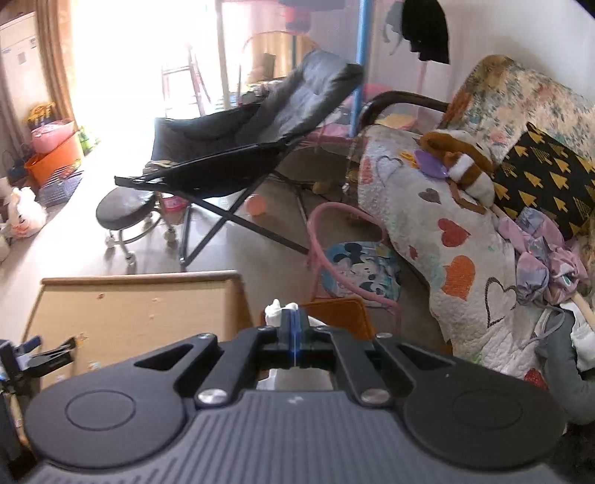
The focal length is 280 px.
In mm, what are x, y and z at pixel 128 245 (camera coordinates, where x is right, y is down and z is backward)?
(-779, -18, -1129)

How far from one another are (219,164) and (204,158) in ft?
0.162

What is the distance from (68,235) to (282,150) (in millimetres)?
1356

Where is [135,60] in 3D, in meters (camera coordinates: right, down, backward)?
(-1.504, -1.779, -1.827)

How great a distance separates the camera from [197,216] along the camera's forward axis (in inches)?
50.37

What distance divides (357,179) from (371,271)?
411 mm

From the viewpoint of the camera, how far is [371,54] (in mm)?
1087

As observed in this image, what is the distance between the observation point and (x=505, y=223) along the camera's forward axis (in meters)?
0.634

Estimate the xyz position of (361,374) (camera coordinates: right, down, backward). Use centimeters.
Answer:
(1.7, 3.2, -6.4)

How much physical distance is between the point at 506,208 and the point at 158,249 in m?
1.363

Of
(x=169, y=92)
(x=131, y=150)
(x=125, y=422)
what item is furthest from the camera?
(x=131, y=150)

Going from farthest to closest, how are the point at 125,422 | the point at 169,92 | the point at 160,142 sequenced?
the point at 169,92
the point at 160,142
the point at 125,422

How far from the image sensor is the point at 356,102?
3.633ft

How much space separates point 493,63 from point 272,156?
3.486 feet

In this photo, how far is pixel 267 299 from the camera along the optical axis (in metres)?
0.958

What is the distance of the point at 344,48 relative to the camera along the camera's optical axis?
108.3 cm

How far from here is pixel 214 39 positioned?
1093 millimetres

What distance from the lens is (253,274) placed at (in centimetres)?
103.9

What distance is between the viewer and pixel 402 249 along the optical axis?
2.644ft

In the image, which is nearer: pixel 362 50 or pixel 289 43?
pixel 362 50

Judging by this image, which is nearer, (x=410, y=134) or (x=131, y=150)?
(x=410, y=134)

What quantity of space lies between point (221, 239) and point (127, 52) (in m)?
2.271

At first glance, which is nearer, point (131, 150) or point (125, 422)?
point (125, 422)
